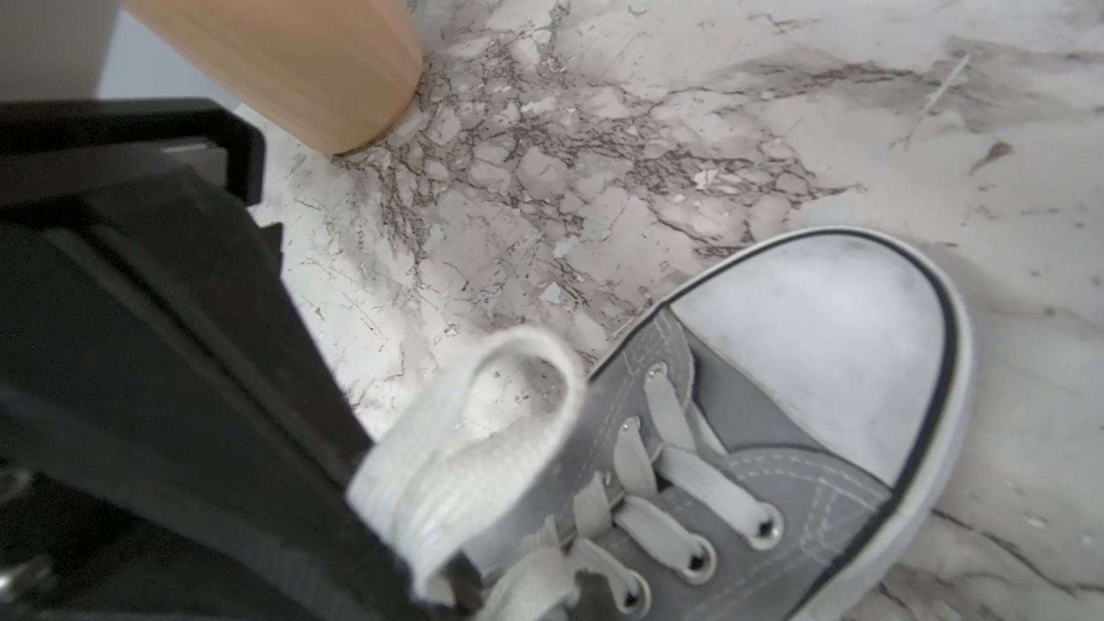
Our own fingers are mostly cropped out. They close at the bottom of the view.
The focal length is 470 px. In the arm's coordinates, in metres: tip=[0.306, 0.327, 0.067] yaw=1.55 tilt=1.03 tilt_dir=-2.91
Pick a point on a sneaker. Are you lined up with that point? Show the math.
Sneaker: at (792, 433)
Going straight down, the gripper lands at: (561, 609)
Error right in the picture ≈ 0.050 m
Error up in the picture ≈ 0.034 m
Picture right, in the arm's axes = (cos(yaw), sin(yaw)) = (cos(1.55), sin(1.55)) = (0.021, 1.000)
Picture up, in the arm's axes = (-sin(yaw), cos(yaw)) = (-1.000, 0.021)
Move = error right * picture right + error up * picture up = 0.050 * (0.021, 1.000) + 0.034 * (-1.000, 0.021) = (-0.033, 0.051) m
New position = tip + move = (0.306, 0.327) + (-0.033, 0.051) = (0.273, 0.378) m
Length of the move = sqrt((-0.033)^2 + 0.051^2) = 0.061 m
Lined up (within 0.02 m)? 0.061 >= 0.02, so no
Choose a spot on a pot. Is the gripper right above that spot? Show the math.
Pot: at (290, 33)
Going straight down, the gripper lands at: (561, 609)
Error right in the picture ≈ -0.151 m
Error up in the picture ≈ 0.254 m
Picture right, in the arm's axes = (cos(yaw), sin(yaw)) = (cos(1.55), sin(1.55)) = (0.021, 1.000)
Picture up, in the arm's axes = (-sin(yaw), cos(yaw)) = (-1.000, 0.021)
Move = error right * picture right + error up * picture up = -0.151 * (0.021, 1.000) + 0.254 * (-1.000, 0.021) = (-0.257, -0.146) m
New position = tip + move = (0.306, 0.327) + (-0.257, -0.146) = (0.049, 0.181) m
Length of the move = sqrt((-0.257)^2 + (-0.146)^2) = 0.296 m
Lined up (within 0.02 m)? 0.296 >= 0.02, so no
